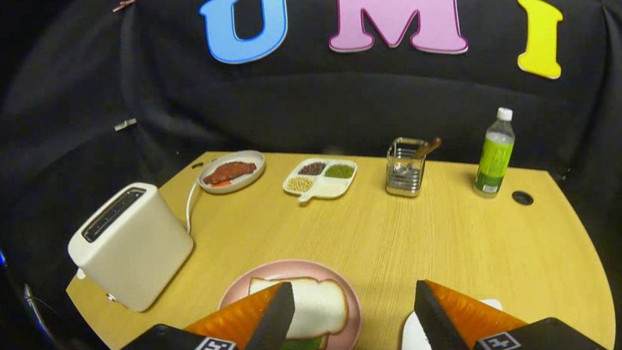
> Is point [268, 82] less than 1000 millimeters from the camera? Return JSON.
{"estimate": true}
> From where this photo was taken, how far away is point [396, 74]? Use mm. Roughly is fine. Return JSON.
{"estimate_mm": 600}
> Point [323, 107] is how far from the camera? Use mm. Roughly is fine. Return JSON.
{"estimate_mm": 724}
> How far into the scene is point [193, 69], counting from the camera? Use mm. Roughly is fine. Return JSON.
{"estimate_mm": 778}
